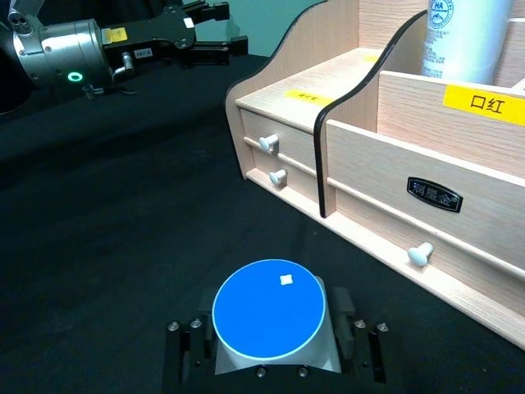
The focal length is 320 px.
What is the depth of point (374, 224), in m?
0.233
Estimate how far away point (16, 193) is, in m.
0.408
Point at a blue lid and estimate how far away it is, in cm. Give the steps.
Pixel: (261, 319)
Endpoints: (212, 309), (324, 309)
Span in the image = 324 − 212 = 112 px
Actual span ≈ 4.7 cm
Depth = focal length × actual span / span in the image = 320 × 4.7 / 112 = 13.4 cm
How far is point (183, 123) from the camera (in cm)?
49.0
